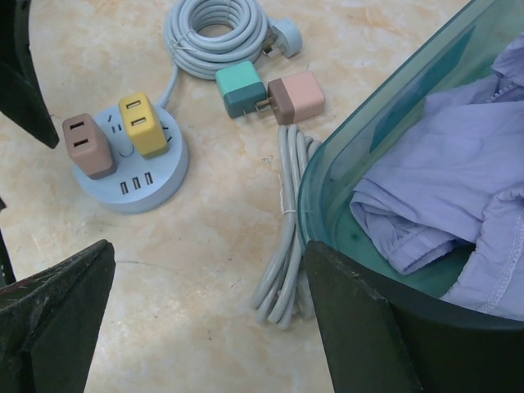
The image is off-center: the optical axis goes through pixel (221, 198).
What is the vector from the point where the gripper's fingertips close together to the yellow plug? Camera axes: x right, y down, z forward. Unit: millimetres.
(-65, -93, 144)
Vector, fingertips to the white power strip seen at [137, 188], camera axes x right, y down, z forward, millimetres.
(-72, -30, 172)
